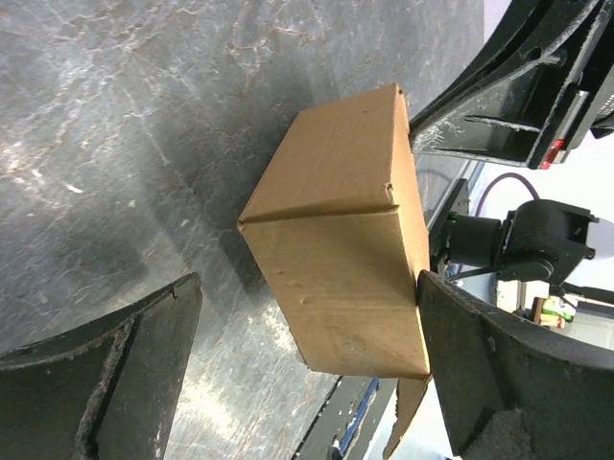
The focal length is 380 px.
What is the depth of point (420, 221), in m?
0.203
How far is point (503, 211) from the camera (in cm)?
77.1
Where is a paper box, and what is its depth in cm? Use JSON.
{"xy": [333, 229], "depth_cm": 13.5}
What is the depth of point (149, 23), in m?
0.143
